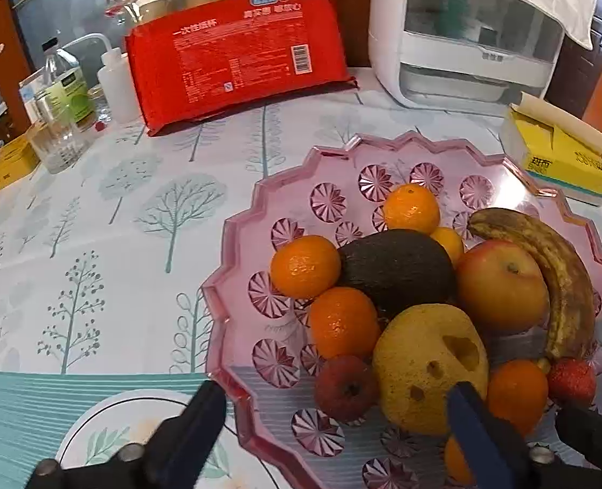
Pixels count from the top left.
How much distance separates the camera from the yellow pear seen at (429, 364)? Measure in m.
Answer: about 0.13m
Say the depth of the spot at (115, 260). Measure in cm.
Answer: about 28cm
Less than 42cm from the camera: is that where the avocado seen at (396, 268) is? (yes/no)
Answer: yes
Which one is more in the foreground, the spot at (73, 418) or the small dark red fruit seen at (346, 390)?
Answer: the small dark red fruit seen at (346, 390)
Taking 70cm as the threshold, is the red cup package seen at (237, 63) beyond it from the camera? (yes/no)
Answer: no
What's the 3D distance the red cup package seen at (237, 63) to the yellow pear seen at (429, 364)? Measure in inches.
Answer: about 16in
